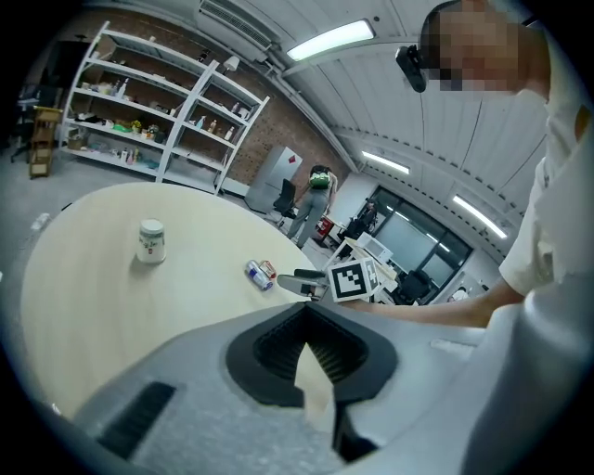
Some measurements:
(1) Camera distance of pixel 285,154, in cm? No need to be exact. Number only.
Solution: 252
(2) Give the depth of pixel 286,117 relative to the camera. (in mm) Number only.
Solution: 2542
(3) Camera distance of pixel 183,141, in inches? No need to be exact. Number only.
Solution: 69
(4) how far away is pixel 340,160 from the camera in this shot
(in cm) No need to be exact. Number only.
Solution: 422
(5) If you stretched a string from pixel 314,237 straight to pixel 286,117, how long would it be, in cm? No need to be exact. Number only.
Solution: 309
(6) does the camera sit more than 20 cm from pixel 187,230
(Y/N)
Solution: Y
